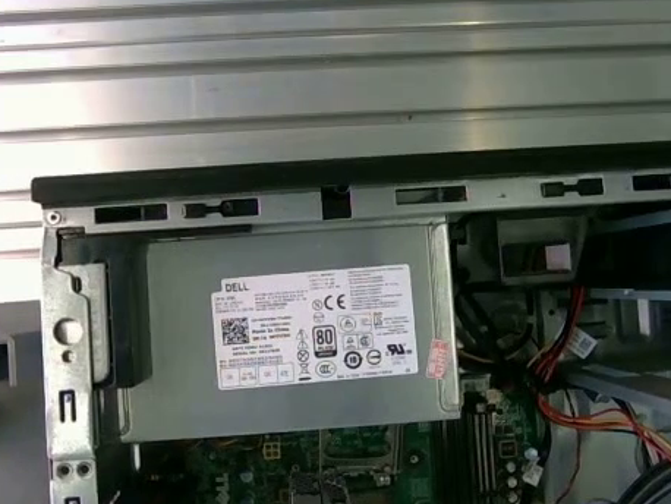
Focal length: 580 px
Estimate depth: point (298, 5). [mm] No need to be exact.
390 mm.
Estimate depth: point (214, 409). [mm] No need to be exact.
216 mm.
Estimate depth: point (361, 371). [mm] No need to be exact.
223 mm.
